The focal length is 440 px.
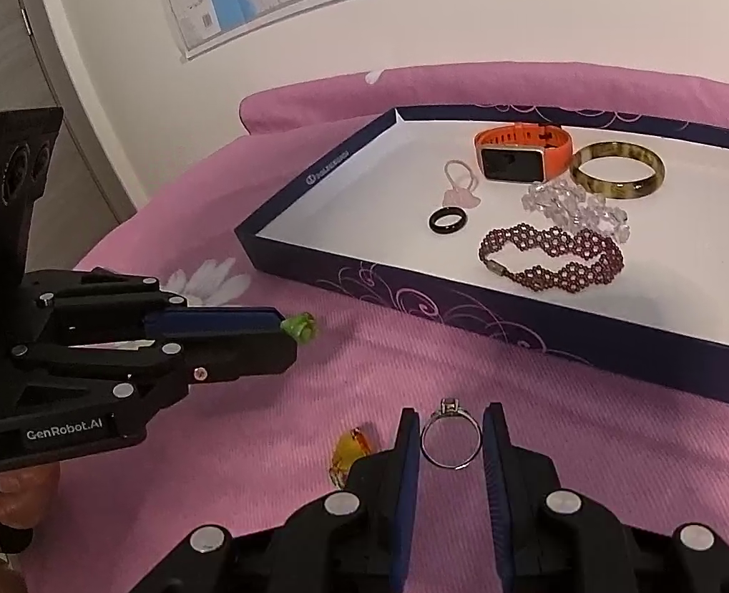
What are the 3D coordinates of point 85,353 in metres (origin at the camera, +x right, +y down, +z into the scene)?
(-0.097, 0.018, 0.128)

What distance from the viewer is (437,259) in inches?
9.08

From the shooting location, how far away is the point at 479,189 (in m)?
0.267

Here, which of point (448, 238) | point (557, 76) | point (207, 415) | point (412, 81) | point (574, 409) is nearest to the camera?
point (574, 409)

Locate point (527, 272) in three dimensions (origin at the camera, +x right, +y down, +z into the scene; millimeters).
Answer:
(77, -12, 197)

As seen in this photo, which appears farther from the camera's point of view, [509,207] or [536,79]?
[536,79]

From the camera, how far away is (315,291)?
0.249 meters

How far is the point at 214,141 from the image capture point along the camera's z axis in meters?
0.804

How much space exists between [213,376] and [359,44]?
0.429 meters

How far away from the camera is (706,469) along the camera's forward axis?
0.104m

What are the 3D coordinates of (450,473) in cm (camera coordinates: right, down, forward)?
(2.9, 6.2, 14.4)

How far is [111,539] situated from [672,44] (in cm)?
48.2

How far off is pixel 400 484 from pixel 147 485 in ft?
0.536

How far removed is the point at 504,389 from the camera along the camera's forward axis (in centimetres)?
16.1

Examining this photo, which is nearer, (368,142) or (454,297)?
(454,297)

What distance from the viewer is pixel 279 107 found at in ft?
1.833

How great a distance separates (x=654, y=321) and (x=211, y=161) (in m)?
0.529

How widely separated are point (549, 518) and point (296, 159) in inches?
15.38

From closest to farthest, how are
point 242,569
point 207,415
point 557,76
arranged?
point 242,569 → point 207,415 → point 557,76

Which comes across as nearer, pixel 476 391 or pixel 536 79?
pixel 476 391

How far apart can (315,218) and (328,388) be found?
0.492 ft

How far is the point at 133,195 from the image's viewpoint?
1.334 metres

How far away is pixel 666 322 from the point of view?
15.2 cm
